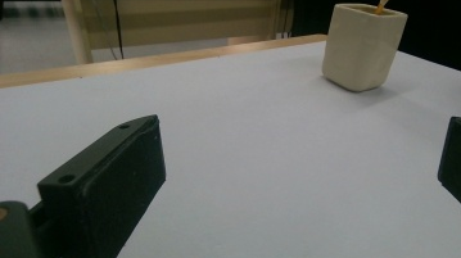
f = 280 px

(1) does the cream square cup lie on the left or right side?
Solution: right
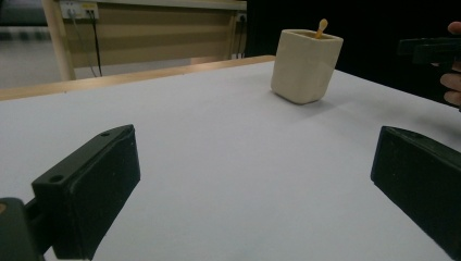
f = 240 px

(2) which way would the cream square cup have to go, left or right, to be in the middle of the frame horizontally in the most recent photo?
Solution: left
